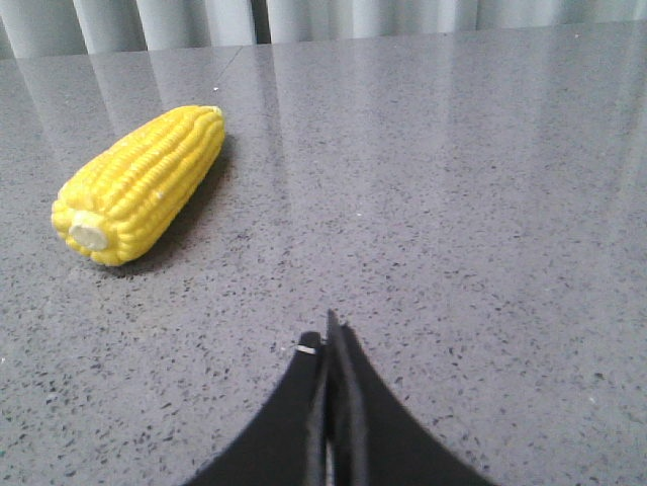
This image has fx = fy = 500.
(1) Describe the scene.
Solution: A yellow ear of corn lies on the left side of a grey, speckled surface. The rest of the surface is mostly bare, and a dark, blurry gripper shows at the bottom of the view.
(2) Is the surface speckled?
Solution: Yes, it is.
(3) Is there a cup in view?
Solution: No, there is no cup in view.
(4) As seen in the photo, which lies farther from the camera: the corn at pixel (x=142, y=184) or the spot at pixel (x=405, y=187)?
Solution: The spot at pixel (x=405, y=187).
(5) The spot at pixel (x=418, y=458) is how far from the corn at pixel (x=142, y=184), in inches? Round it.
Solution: Approximately 8 in.
